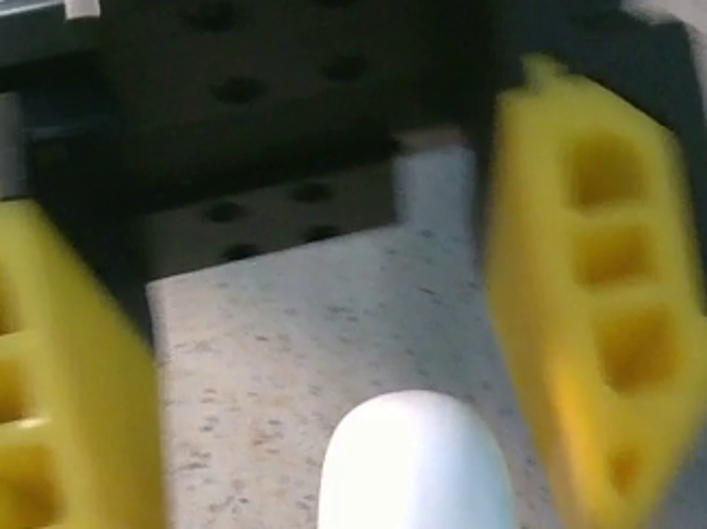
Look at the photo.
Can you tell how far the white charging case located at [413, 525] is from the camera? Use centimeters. 7.4 centimeters
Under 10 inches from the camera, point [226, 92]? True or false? true
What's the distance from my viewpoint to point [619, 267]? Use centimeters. 11.3 centimeters
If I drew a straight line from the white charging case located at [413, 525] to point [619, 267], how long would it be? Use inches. 2.2 inches
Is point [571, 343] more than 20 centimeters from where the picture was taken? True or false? false
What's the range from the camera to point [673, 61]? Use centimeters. 11.5 centimeters
